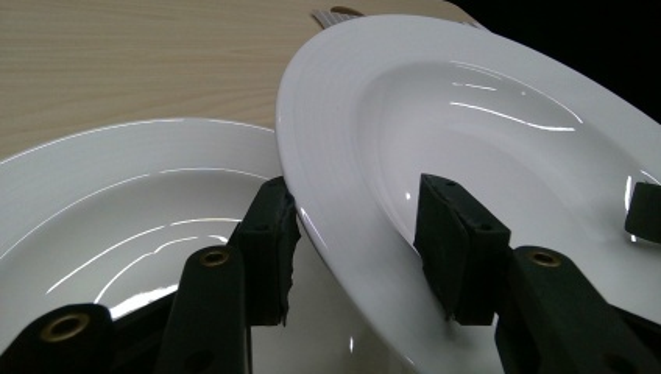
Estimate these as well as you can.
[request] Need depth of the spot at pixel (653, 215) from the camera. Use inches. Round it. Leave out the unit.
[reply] 6
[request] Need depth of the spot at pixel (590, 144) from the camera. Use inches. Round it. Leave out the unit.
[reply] 7
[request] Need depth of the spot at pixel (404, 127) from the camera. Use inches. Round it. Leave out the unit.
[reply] 7
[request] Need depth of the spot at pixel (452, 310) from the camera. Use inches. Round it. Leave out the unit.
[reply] 3
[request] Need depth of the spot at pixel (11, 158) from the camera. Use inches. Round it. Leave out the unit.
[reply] 5
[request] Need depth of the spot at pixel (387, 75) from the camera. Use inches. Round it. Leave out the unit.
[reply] 6
